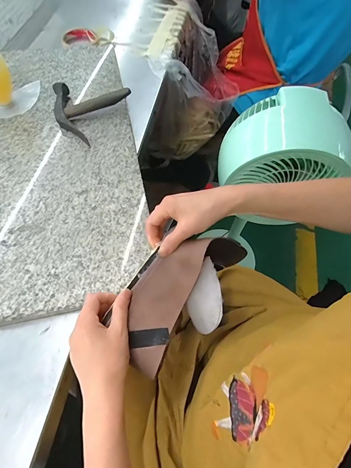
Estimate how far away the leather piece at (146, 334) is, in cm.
35.1
